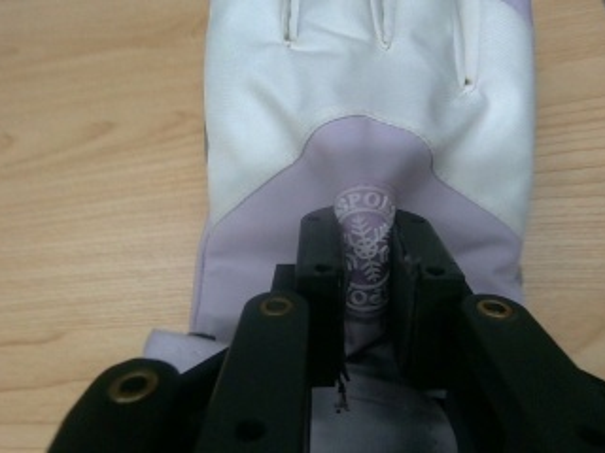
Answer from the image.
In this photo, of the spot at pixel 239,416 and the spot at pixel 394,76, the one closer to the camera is the spot at pixel 239,416.
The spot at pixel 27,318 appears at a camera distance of 6.0 inches.
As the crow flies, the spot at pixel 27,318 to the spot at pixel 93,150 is 2.9 inches.
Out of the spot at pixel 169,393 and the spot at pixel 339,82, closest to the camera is the spot at pixel 169,393.
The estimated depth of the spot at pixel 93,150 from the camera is 7.3 inches.
